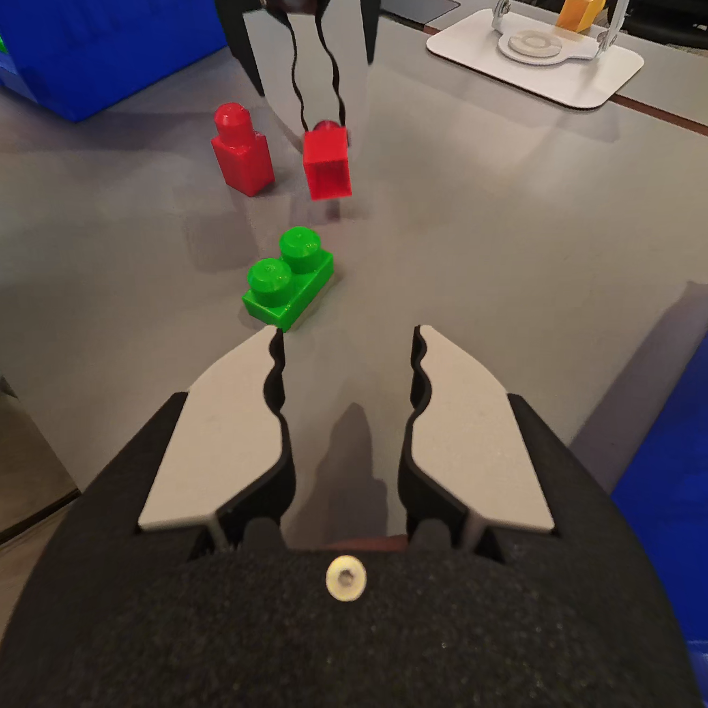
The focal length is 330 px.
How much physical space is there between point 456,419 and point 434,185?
273mm

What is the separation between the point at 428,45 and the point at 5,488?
24.00 inches

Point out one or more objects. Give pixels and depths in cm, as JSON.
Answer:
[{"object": "blue bin", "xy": [87, 35], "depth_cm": 29.5}, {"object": "grey worktop", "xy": [509, 224], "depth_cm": 27.1}, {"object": "green two-stud block", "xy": [288, 285], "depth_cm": 19.8}, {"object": "red single-stud block", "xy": [242, 155], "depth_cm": 25.2}]

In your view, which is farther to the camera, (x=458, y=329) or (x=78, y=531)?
(x=458, y=329)

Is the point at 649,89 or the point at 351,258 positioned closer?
the point at 351,258

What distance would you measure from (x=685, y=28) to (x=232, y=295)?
197.0 centimetres

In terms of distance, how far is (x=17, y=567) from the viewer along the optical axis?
186 millimetres

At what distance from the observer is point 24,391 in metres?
0.199

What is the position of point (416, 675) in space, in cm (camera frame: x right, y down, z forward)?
(0.8, 4.0, 4.1)

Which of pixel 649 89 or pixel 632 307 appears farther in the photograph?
pixel 649 89

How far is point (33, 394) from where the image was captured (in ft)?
0.651

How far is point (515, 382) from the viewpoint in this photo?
20.6 cm

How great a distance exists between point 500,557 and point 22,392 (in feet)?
0.884

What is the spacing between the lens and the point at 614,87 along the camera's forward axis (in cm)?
36.3

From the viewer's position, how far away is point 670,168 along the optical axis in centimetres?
30.6

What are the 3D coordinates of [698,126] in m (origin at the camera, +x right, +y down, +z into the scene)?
(0.355, -0.235, 0.339)

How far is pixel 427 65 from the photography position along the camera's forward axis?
392mm

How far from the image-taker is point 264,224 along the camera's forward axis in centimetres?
26.8
